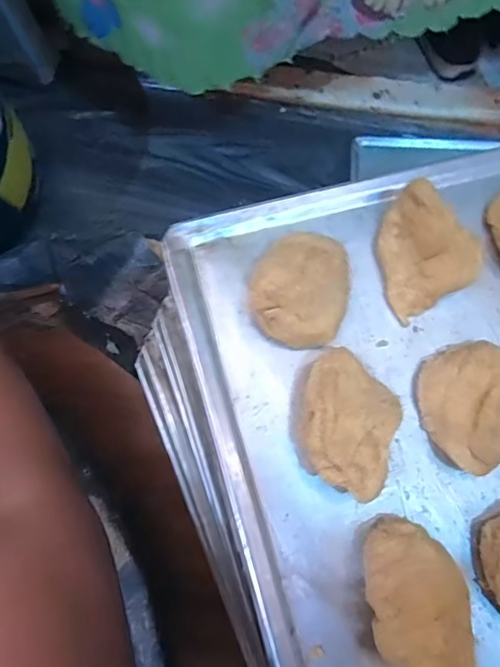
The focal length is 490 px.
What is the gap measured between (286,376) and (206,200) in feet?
1.890

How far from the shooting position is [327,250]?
0.785ft

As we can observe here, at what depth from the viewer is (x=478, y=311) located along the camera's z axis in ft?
0.856

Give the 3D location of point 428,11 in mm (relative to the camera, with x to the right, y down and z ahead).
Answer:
(201, -363, 552)

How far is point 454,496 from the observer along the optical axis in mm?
240

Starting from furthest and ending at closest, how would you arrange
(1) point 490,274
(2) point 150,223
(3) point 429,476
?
(2) point 150,223
(1) point 490,274
(3) point 429,476

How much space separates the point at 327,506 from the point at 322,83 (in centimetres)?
73.2

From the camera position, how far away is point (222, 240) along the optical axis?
25.7cm

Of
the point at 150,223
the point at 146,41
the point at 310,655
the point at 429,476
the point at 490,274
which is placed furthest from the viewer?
the point at 150,223

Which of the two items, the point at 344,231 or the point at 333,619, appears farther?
the point at 344,231

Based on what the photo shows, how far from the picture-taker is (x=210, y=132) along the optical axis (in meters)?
0.786

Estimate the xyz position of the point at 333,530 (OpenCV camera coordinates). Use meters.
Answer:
(0.039, 0.092, 0.229)

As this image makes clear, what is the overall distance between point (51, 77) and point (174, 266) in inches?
26.43

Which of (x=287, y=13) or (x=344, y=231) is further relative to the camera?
(x=287, y=13)

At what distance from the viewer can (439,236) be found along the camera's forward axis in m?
0.239

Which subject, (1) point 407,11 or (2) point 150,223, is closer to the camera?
(1) point 407,11

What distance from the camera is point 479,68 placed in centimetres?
80.2

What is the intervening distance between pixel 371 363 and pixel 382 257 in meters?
0.056

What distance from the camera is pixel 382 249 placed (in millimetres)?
257

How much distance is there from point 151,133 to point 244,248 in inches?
24.10

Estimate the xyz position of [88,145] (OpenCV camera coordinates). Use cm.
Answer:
(-25.0, -29.2, 76.1)

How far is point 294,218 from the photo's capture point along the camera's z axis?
0.862 feet

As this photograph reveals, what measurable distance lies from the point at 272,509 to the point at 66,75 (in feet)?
2.560
